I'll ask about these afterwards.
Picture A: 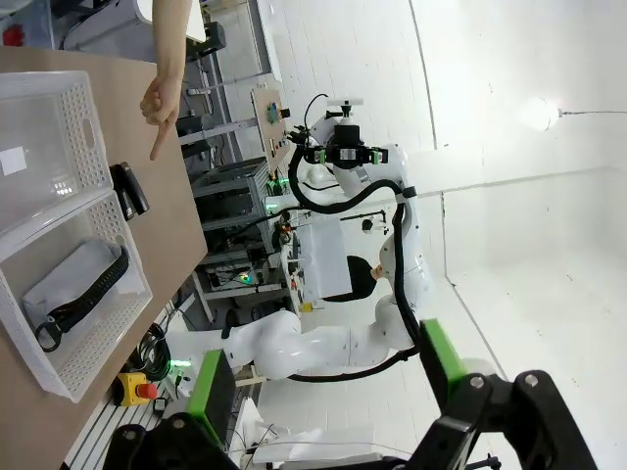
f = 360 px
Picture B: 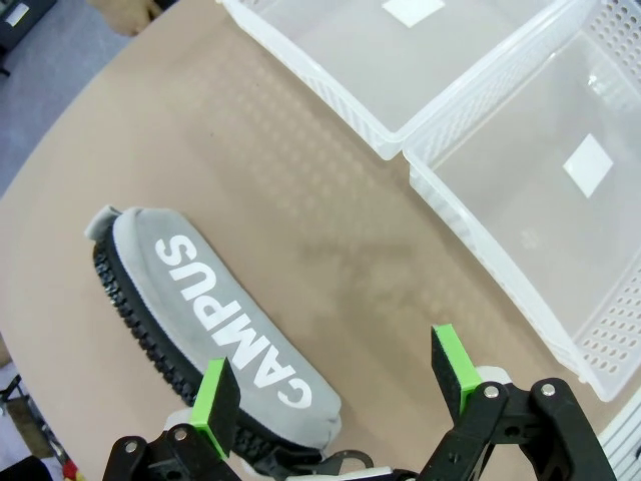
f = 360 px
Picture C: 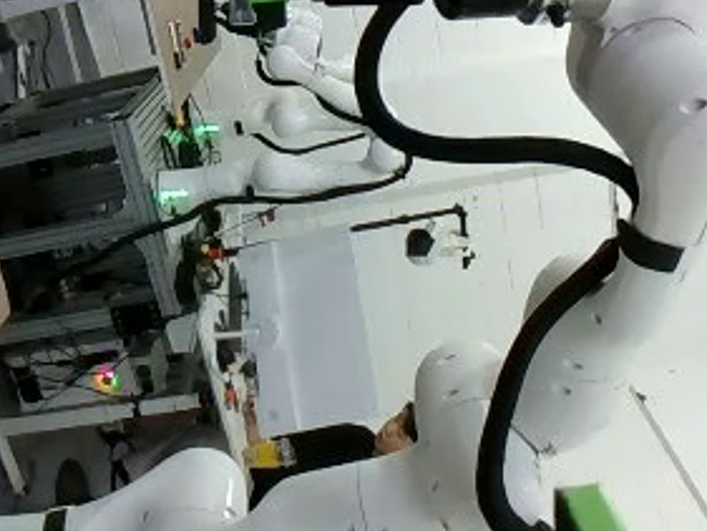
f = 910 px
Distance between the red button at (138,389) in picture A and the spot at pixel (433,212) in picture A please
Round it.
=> 3.8 m
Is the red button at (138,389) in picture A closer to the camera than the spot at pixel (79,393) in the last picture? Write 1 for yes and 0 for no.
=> 1
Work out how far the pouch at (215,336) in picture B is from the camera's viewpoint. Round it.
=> 0.2 m
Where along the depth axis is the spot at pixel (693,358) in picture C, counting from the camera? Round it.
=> 4.3 m
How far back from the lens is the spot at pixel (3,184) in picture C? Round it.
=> 2.6 m
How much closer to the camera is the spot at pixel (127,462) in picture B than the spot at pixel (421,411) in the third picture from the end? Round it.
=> 2.3 m
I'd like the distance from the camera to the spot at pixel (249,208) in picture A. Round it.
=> 2.6 m
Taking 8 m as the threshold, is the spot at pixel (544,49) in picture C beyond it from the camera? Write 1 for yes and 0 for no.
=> 0
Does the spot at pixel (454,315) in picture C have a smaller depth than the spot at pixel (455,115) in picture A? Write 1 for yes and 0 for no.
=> 0
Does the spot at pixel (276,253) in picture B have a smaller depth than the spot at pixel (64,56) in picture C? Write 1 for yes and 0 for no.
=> 1
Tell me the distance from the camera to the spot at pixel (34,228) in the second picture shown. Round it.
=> 0.3 m
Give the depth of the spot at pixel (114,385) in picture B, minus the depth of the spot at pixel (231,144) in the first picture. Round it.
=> -3.6 m
